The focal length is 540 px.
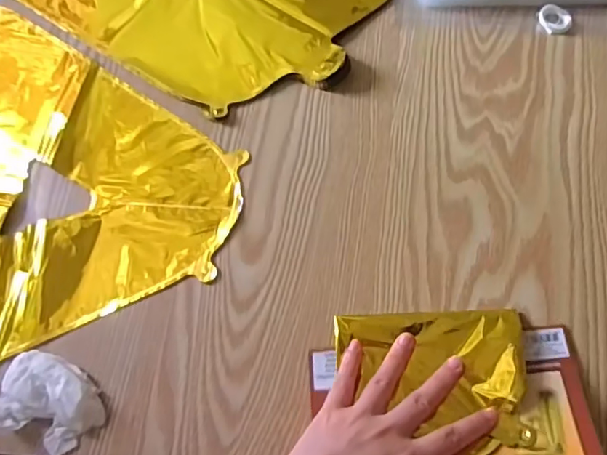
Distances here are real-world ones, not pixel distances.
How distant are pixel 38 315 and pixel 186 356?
0.446 feet

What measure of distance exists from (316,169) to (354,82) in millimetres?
94

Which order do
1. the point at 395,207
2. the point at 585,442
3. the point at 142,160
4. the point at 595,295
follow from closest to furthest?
1. the point at 585,442
2. the point at 595,295
3. the point at 395,207
4. the point at 142,160

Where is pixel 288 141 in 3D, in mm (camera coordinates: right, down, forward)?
(-11, -74, 492)

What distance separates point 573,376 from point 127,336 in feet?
1.12

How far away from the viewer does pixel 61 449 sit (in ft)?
1.35

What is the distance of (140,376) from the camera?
42.5cm

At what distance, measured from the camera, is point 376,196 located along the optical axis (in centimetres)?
45.2

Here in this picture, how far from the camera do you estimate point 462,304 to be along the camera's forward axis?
40.0 centimetres

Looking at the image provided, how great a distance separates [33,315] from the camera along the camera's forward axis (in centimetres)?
47.1

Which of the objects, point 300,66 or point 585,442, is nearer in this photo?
point 585,442

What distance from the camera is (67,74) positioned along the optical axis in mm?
561

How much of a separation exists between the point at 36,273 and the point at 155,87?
0.20 meters

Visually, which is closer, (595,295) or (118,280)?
(595,295)

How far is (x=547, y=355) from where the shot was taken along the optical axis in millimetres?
369

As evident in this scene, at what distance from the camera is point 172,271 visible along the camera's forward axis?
457mm

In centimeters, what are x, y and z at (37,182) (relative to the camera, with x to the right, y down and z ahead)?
(-23.0, -3.6, 51.8)

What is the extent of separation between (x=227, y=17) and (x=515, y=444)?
45.6cm

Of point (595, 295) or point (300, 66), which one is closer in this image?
point (595, 295)

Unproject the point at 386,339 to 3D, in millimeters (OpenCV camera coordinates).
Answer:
(64, 86, 401)

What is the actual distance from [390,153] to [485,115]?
3.60 inches

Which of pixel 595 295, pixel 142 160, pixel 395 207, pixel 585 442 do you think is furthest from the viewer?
pixel 142 160

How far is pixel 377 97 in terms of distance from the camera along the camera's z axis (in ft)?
1.62
